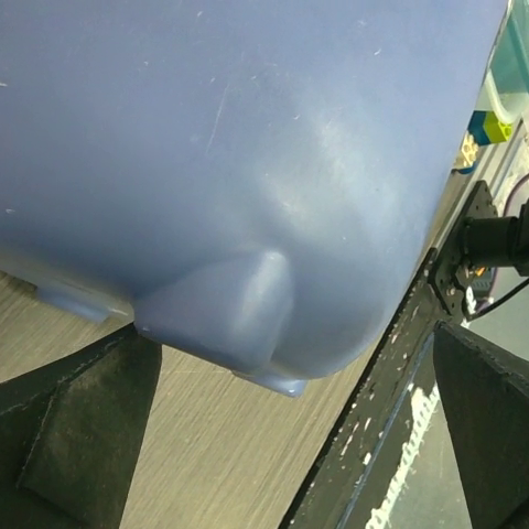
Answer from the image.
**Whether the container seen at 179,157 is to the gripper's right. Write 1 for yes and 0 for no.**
0

